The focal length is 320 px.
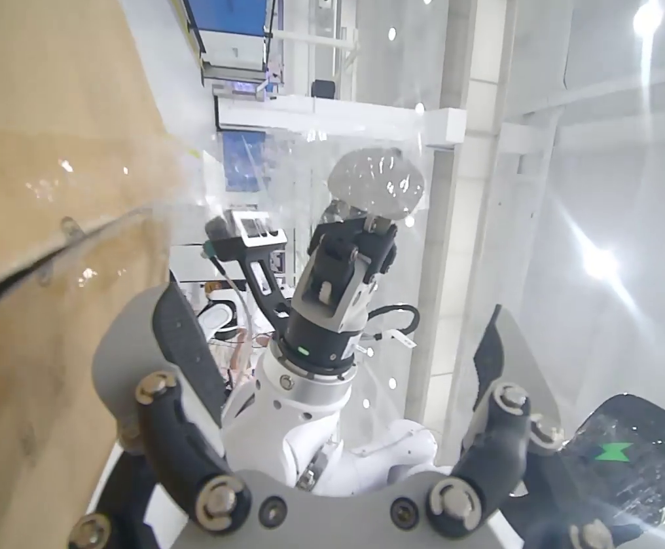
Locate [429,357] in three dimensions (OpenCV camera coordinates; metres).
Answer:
(2.654, 2.273, 8.425)

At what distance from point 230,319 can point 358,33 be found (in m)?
7.769

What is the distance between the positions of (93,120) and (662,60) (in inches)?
248.59

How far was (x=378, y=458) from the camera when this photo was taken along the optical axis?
0.564m

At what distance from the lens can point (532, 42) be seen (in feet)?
20.138

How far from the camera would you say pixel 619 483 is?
379mm

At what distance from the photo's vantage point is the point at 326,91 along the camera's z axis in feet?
23.434

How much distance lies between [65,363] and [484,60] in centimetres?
887.7

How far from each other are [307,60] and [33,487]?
8.734 m

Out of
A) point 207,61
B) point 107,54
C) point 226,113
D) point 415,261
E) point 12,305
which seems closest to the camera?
point 12,305

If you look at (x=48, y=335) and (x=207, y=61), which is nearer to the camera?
(x=48, y=335)

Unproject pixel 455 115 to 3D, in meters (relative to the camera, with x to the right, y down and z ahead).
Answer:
(2.766, -3.594, 7.120)

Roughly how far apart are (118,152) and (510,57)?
898.3 centimetres

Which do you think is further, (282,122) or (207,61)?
(282,122)

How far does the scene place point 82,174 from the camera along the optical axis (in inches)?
4.56

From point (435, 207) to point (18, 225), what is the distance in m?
8.876

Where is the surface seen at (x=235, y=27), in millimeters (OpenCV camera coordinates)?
(-1300, -3296, 4225)

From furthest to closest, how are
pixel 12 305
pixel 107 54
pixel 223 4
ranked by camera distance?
pixel 223 4 → pixel 107 54 → pixel 12 305

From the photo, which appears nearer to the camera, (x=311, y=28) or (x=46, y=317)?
(x=46, y=317)

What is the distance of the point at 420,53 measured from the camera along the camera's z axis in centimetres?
744.3

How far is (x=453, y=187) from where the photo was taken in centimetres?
762.7

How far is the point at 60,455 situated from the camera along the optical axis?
4.34 inches

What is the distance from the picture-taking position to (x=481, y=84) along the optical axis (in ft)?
22.997
